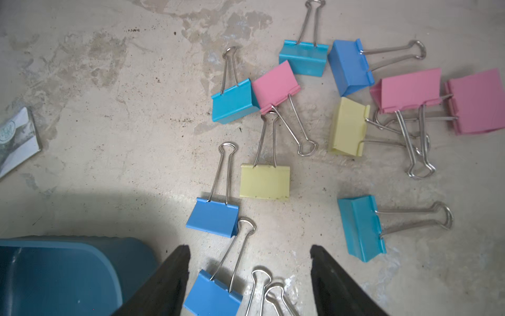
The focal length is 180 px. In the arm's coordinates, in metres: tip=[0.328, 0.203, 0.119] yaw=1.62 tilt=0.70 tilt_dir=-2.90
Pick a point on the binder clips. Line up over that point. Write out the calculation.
Binder clips: at (264, 180)
Where the gripper would land: (265, 227)
Offset right in the picture ≈ 0.002 m
Offset up in the picture ≈ 0.046 m
Picture right, in the arm's axes = (cos(yaw), sin(yaw)) = (cos(1.62), sin(1.62)) = (-0.049, 0.999)
Picture up, in the arm's axes = (-sin(yaw), cos(yaw)) = (-0.999, -0.049)
Move = offset right × picture right + offset up × picture up = 0.002 × (-0.049, 0.999) + 0.046 × (-0.999, -0.049) = (-0.046, 0.000) m
New position = tip + move = (0.328, 0.203) + (-0.046, 0.000) = (0.282, 0.203) m
Length of the move = √((-0.046)² + 0.000²) = 0.046 m
Lined up before the move (within 0.02 m)? 0.046 ≥ 0.02, so no
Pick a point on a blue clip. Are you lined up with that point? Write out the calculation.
Blue clip: at (213, 297)
Where the gripper would land: (265, 227)
Offset right in the picture ≈ -0.053 m
Offset up in the picture ≈ -0.062 m
Picture right, in the arm's axes = (cos(yaw), sin(yaw)) = (cos(1.62), sin(1.62)) = (-0.049, 0.999)
Picture up, in the arm's axes = (-sin(yaw), cos(yaw)) = (-0.999, -0.049)
Move = offset right × picture right + offset up × picture up = -0.053 × (-0.049, 0.999) + (-0.062) × (-0.999, -0.049) = (0.065, -0.050) m
New position = tip + move = (0.328, 0.203) + (0.065, -0.050) = (0.393, 0.153) m
Length of the move = √(0.065² + (-0.050)²) = 0.082 m
Lined up (within 0.02 m)? 0.082 ≥ 0.02, so no
